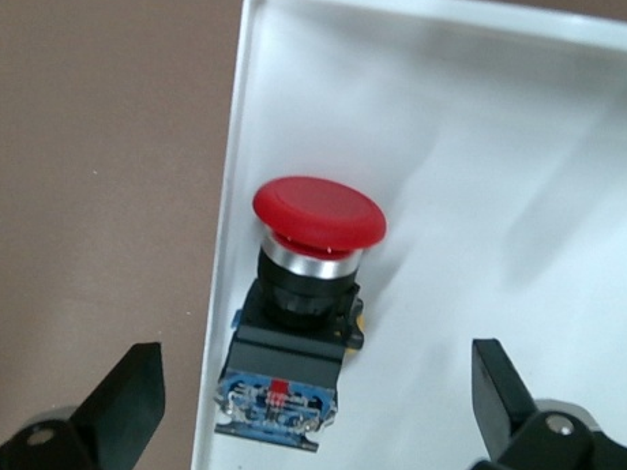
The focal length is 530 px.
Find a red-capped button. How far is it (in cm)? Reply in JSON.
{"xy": [314, 214], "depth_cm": 21.4}
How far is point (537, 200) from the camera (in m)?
0.24
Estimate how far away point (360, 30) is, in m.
0.23
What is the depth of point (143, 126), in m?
0.31
